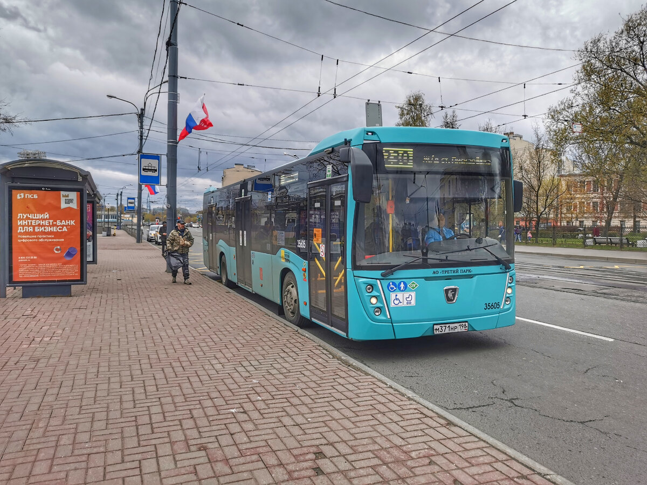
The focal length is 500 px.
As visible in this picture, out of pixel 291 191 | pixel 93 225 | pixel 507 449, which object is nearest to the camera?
pixel 507 449

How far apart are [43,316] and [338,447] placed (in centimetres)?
701

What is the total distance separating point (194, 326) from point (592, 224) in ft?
200

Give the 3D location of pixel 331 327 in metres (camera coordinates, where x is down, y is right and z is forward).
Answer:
(1.14, 0.11, 6.70)

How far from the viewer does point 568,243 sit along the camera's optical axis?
125 feet

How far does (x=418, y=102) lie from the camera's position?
4166cm

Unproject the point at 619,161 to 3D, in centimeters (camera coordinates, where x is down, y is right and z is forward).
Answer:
(-447, 1644, 2777)

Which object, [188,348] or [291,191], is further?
[291,191]

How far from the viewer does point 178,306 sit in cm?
976

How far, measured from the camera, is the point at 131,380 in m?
5.14

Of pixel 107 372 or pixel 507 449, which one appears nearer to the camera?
pixel 507 449

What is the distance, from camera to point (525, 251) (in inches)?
1217

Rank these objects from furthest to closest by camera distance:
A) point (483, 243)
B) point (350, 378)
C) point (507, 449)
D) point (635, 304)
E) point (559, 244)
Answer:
point (559, 244) → point (635, 304) → point (483, 243) → point (350, 378) → point (507, 449)

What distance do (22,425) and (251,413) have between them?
1807 millimetres

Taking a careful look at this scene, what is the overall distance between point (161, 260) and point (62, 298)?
11948 mm

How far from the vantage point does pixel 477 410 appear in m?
4.51

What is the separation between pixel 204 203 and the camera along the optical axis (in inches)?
623

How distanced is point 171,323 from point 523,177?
43155 mm

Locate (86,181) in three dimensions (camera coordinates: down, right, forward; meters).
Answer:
(-1.39, -5.43, 11.48)

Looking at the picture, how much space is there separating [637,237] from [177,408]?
35933 mm

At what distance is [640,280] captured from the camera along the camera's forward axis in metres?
14.4

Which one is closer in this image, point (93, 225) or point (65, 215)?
point (65, 215)

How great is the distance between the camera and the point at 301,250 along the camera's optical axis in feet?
24.9
